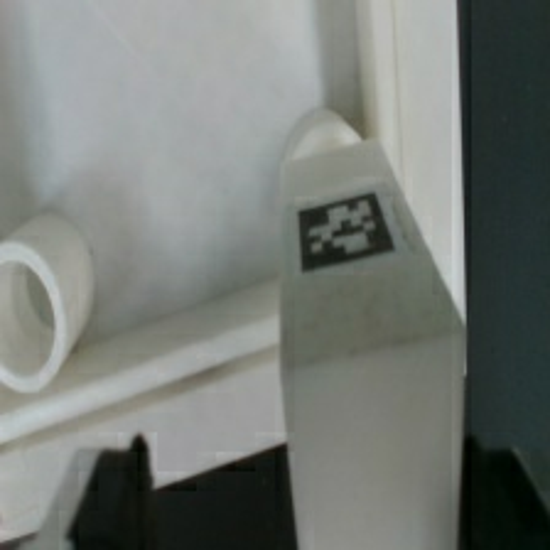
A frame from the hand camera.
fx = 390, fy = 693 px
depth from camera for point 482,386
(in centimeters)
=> 18.6 centimeters
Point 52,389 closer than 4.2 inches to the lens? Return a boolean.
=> False
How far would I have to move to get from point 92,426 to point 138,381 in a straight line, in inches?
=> 0.8 inches
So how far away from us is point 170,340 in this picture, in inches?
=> 6.2 inches
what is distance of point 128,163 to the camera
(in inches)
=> 6.3 inches
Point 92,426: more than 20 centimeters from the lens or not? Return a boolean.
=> False
